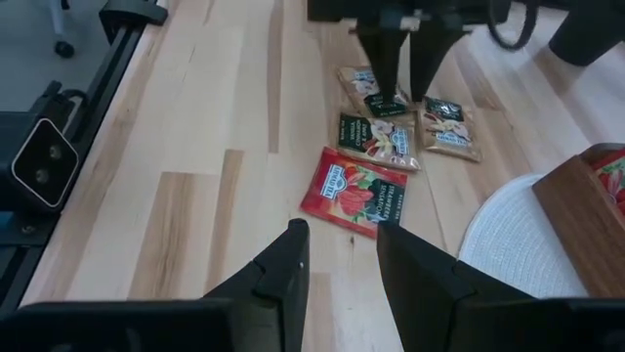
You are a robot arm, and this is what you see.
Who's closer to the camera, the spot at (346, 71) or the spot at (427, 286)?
The spot at (427, 286)

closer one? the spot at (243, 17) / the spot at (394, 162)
The spot at (394, 162)

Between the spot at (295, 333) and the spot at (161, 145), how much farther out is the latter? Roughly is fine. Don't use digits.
One hundred seventy-one millimetres

